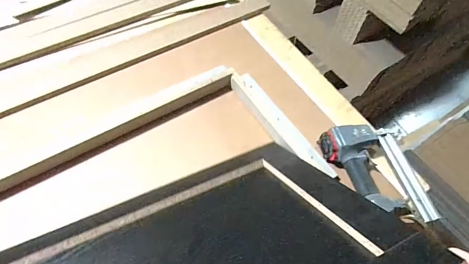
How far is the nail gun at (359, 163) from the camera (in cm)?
64.3
